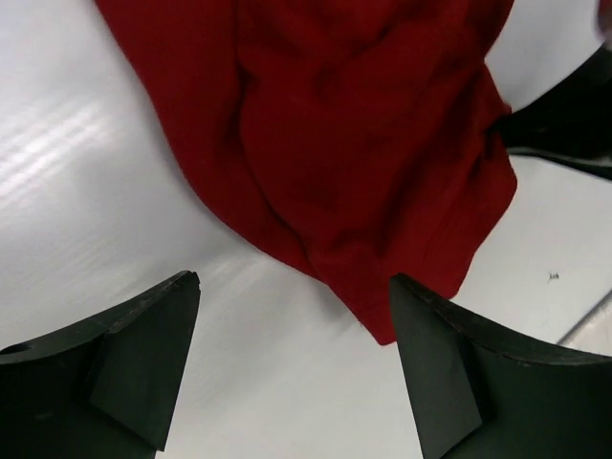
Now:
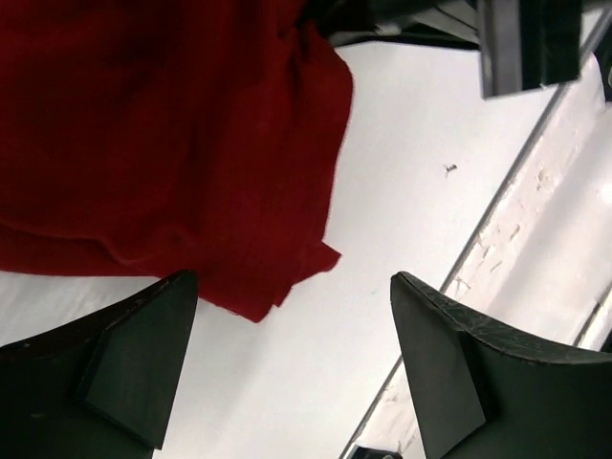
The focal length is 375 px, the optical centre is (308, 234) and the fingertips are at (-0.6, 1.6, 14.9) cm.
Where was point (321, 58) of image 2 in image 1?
[499, 160]
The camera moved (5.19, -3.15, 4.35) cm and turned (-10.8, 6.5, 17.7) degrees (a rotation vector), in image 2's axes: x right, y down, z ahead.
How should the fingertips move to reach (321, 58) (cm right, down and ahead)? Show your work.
Match in image 1: (499, 160)
Lens distortion: small
Corrected for the turn = (499, 160) rotated by (10.8, -6.5, -17.7) degrees = (417, 38)
Disparity in x = 417 - 321 = 96 px
Pixels from centre = 417 - 308 = 109 px
Depth = (focal length * move right - pixels from centre * move ahead) / disparity = (375 * 5.19 - 109 * 4.35) / 96 = (1946.25 - 474.15) / 96 = 1472.1 / 96 = 15.3 cm
Right of the camera = (x - centre x) * depth / focal length = (321 - 308) * 15.3 / 375 = 0.5 cm
Down from the camera = (y - centre y) * depth / focal length = (58 - 234) * 15.3 / 375 = -7.2 cm
Offset = (right, down, depth) - fingertips = (0.5, -7.2, 15.3) - (-0.6, 1.6, 14.9) = (1.1, -8.8, 0.4) cm
Is that point where the fingertips would close? no
